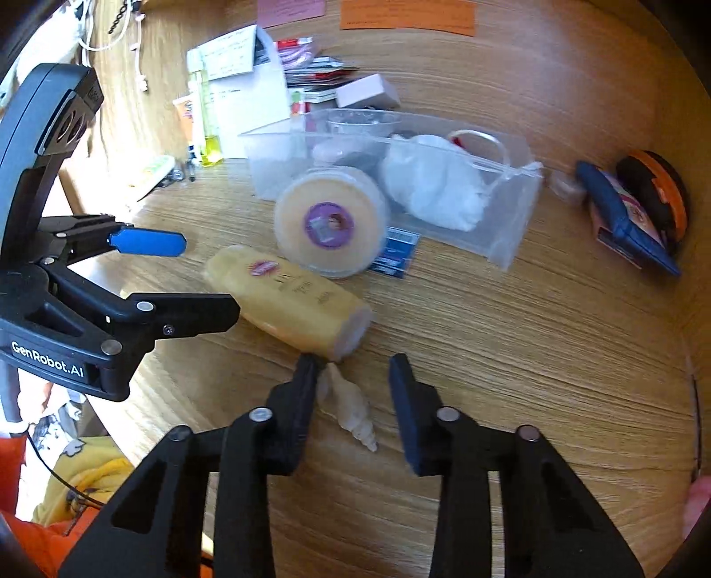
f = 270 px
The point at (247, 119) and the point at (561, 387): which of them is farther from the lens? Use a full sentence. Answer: Of the point at (247, 119) and the point at (561, 387), the one with the larger depth is the point at (247, 119).
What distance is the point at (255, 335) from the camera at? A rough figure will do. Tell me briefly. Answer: The depth of the point at (255, 335) is 15 centimeters.
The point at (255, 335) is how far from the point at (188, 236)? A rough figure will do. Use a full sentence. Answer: The Euclidean distance from the point at (188, 236) to the point at (255, 335) measures 15 centimeters.
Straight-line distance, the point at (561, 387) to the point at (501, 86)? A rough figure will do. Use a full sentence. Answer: Between the point at (561, 387) and the point at (501, 86), the distance is 40 centimeters.
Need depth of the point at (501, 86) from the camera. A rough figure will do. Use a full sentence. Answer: In this image, the depth of the point at (501, 86) is roughly 27 centimeters.
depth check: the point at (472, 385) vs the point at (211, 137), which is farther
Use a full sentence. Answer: Between the point at (472, 385) and the point at (211, 137), the object deeper in the scene is the point at (211, 137).
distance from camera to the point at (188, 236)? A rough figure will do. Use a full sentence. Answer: From the look of it, the point at (188, 236) is 23 centimeters from the camera.
